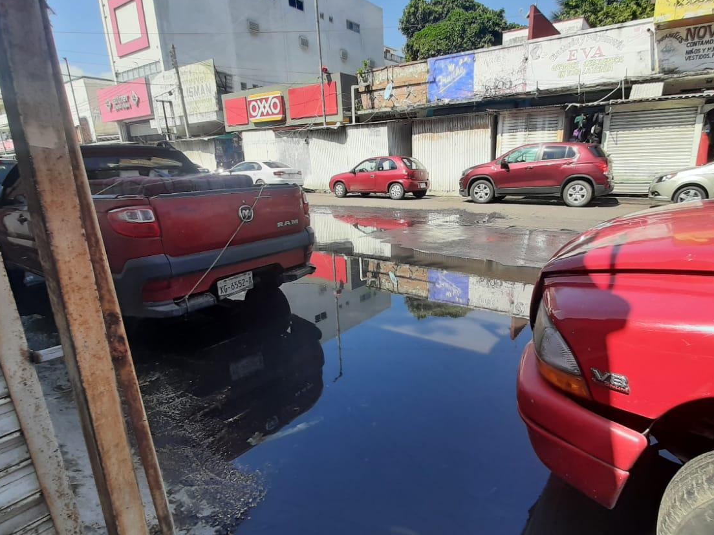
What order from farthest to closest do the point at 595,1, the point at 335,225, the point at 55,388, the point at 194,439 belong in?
1. the point at 595,1
2. the point at 335,225
3. the point at 55,388
4. the point at 194,439

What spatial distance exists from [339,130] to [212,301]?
17.9 metres

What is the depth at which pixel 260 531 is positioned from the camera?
1.94m

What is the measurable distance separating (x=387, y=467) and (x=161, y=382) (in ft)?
6.67

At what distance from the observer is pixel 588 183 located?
11.1 m

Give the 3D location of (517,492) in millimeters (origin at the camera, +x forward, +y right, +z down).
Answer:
(2040, 776, 1088)

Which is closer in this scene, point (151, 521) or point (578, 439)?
point (578, 439)

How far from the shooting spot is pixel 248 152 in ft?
80.4

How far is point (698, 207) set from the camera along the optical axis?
211cm

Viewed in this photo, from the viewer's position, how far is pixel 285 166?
17.4 m

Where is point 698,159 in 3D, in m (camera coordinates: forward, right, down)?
(12.42, 10.03, -3.16)

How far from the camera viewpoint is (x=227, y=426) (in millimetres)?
2805

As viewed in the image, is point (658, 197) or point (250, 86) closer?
point (658, 197)

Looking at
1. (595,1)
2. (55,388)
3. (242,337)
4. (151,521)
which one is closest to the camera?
(151,521)

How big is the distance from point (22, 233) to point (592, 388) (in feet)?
16.4

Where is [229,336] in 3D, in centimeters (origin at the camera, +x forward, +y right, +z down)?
(419, -116, 65)

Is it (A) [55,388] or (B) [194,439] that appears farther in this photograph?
(A) [55,388]

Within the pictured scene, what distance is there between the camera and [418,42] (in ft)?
105

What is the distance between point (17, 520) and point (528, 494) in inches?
78.3

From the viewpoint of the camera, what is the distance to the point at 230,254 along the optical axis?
3.83 meters

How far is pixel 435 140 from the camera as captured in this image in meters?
17.5

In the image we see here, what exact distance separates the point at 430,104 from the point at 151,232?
604 inches

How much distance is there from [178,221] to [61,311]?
2.53 metres
